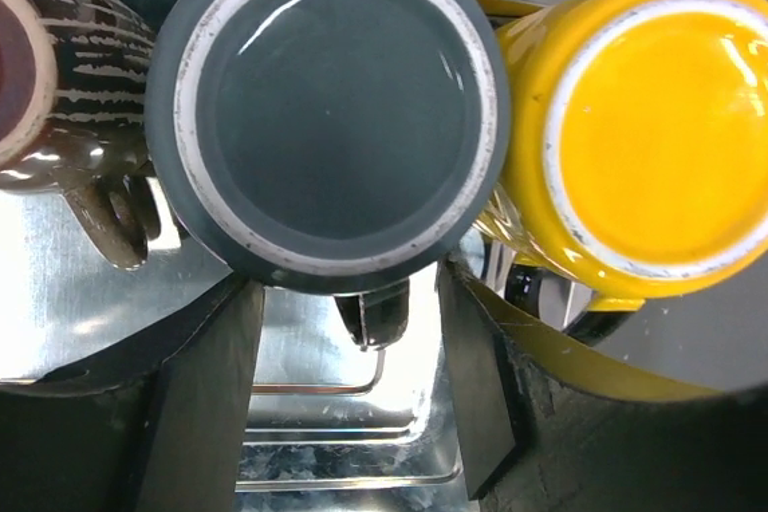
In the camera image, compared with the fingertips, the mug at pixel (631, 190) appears higher.
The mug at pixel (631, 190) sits 7.6 centimetres from the gripper's fingertips.
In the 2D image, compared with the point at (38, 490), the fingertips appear higher.
